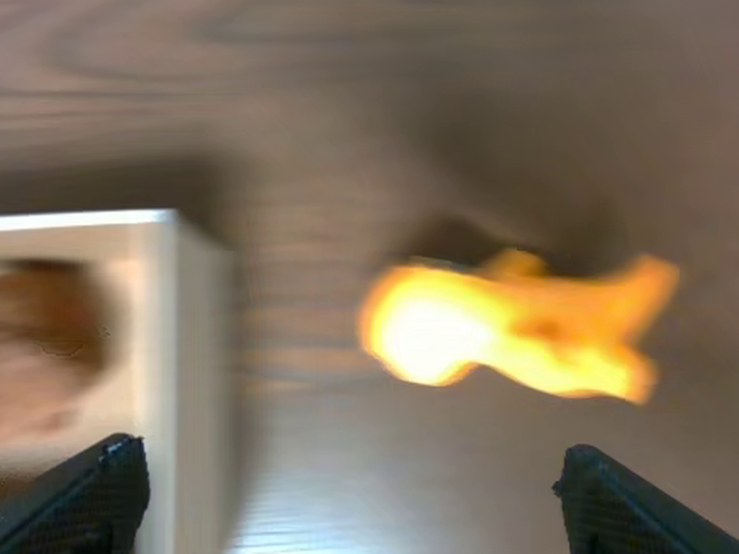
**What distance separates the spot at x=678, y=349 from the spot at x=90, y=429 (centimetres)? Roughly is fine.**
36 centimetres.

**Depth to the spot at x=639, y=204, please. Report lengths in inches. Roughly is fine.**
14 inches.

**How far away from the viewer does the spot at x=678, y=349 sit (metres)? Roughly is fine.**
0.33 metres.

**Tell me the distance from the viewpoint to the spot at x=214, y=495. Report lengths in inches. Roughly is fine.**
12 inches.

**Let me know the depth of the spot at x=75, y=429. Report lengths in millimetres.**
329 millimetres.

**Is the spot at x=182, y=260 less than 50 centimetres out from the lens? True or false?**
True.

